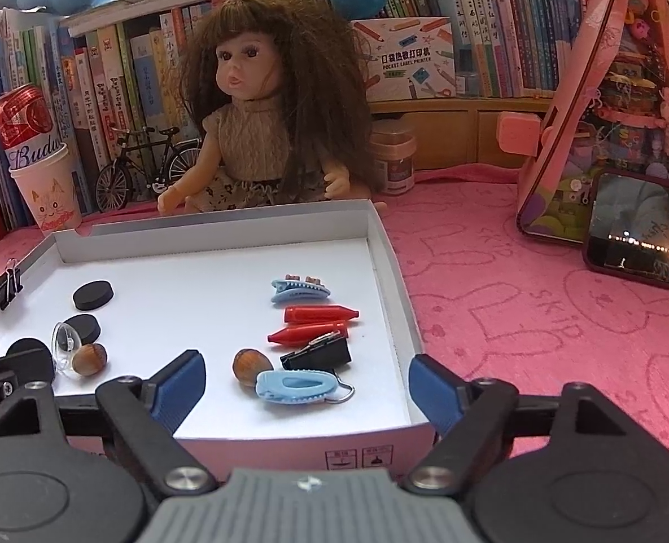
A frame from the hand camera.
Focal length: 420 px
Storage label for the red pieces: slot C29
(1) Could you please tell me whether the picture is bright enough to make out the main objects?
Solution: Yes, the lighting is bright enough to see the main objects clearly.
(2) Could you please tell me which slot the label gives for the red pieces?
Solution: Slot C29
(3) Given the light-blue clip at <296, 385> and the surface at <415, 309>, return the one closer to the camera.
Solution: The light-blue clip at <296, 385>
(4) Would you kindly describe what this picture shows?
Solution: A robot gripper is in front of a shallow white box holding small items such as clips and nuts, on a pink cloth with a long-haired doll and rows of books behind it.
(5) From this vantage point, how far off is the surface at <84, 13>? A rough figure will do.
Solution: 15 inches
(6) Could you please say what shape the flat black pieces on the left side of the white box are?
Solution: They are round, like discs.
